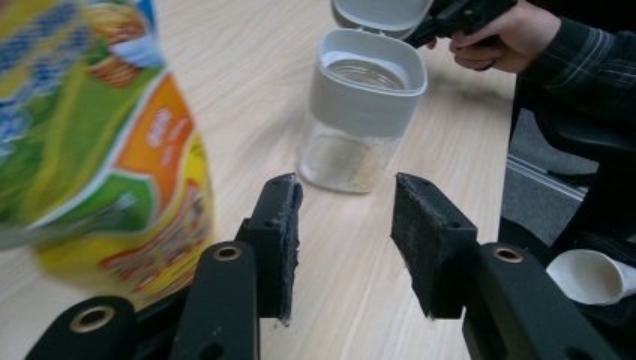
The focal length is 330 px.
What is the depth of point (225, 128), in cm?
29.6
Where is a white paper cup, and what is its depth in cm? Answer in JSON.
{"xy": [593, 276], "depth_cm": 32.4}
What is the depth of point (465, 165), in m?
0.32
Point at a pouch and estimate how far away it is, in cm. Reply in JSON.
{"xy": [96, 143], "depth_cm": 9.4}
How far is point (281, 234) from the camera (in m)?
0.07
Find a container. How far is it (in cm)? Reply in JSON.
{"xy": [360, 113], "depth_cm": 20.4}
